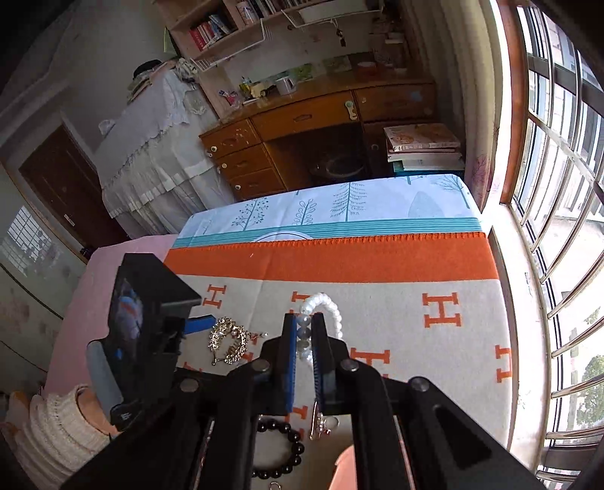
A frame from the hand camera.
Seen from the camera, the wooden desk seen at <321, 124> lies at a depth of 90 centimeters.
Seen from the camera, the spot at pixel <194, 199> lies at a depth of 135 centimeters.
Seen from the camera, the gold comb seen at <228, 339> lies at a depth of 31 centimeters.
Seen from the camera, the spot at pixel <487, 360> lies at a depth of 17 centimeters.
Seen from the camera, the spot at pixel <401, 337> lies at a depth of 24 centimeters.
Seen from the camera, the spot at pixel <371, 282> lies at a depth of 29 centimeters.
